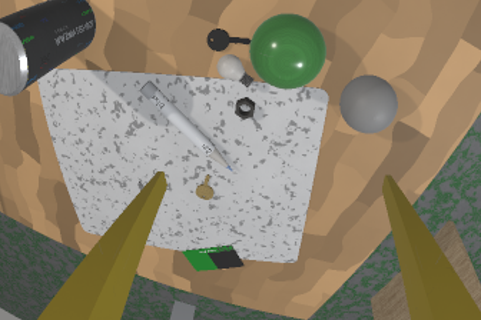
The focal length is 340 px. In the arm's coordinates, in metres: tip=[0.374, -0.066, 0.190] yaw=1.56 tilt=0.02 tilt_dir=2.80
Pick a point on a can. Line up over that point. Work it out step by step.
Can: pixel (33, 42)
Going straight down, the gripper lands at: (281, 78)
Gap right in the picture ≈ -0.196 m
Gap up in the picture ≈ 0.056 m
Picture right, in the arm's axes = (cos(yaw), sin(yaw)) = (cos(1.56), sin(1.56)) = (0.011, 1.000)
Picture up, in the arm's axes = (-sin(yaw), cos(yaw)) = (-1.000, 0.011)
Move = gap right × picture right + gap up × picture up = -0.196 × (0.011, 1.000) + 0.056 × (-1.000, 0.011) = (-0.058, -0.195) m
Target = tip + move = (0.374, -0.066) + (-0.058, -0.195) = (0.316, -0.261) m
Distance to move = √((-0.058)² + (-0.195)²) = 0.203 m
Lined up to begin with (within 0.02 m)? 0.203 ≥ 0.02, so no
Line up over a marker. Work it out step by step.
Marker: pixel (182, 123)
Going straight down, the gripper lands at: (281, 78)
Gap right in the picture ≈ -0.107 m
Gap up in the picture ≈ -0.069 m
Picture right, in the arm's axes = (cos(yaw), sin(yaw)) = (cos(1.56), sin(1.56)) = (0.011, 1.000)
Picture up, in the arm's axes = (-sin(yaw), cos(yaw)) = (-1.000, 0.011)
Move = gap right × picture right + gap up × picture up = -0.107 × (0.011, 1.000) + (-0.069) × (-1.000, 0.011) = (0.068, -0.108) m
Target = tip + move = (0.374, -0.066) + (0.068, -0.108) = (0.442, -0.174) m
Distance to move = √(0.068² + (-0.108)²) = 0.128 m
Lined up to begin with (within 0.02 m)? 0.128 ≥ 0.02, so no
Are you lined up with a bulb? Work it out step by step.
Bulb: pixel (234, 70)
Going straight down, the gripper lands at: (281, 78)
Gap right in the picture ≈ -0.046 m
Gap up in the picture ≈ -0.008 m, after correcting for the viewing angle (in raw pixels, the point is above the landing spot)
Picture right, in the arm's axes = (cos(yaw), sin(yaw)) = (cos(1.56), sin(1.56)) = (0.011, 1.000)
Picture up, in the arm's axes = (-sin(yaw), cos(yaw)) = (-1.000, 0.011)
Move = gap right × picture right + gap up × picture up = -0.046 × (0.011, 1.000) + (-0.008) × (-1.000, 0.011) = (0.007, -0.046) m
Target = tip + move = (0.374, -0.066) + (0.007, -0.046) = (0.381, -0.112) m
Distance to move = √(0.007² + (-0.046)²) = 0.047 m
Lined up (within 0.02 m)? 0.047 ≥ 0.02, so no
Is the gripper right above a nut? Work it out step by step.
Nut: pixel (246, 103)
Going straight down, the gripper lands at: (281, 78)
Gap right in the picture ≈ -0.037 m
Gap up in the picture ≈ -0.048 m
Picture right, in the arm's axes = (cos(yaw), sin(yaw)) = (cos(1.56), sin(1.56)) = (0.011, 1.000)
Picture up, in the arm's axes = (-sin(yaw), cos(yaw)) = (-1.000, 0.011)
Move = gap right × picture right + gap up × picture up = -0.037 × (0.011, 1.000) + (-0.048) × (-1.000, 0.011) = (0.048, -0.038) m
Target = tip + move = (0.374, -0.066) + (0.048, -0.038) = (0.422, -0.104) m
Distance to move = √(0.048² + (-0.038)²) = 0.061 m
Lined up (within 0.02 m)? 0.061 ≥ 0.02, so no
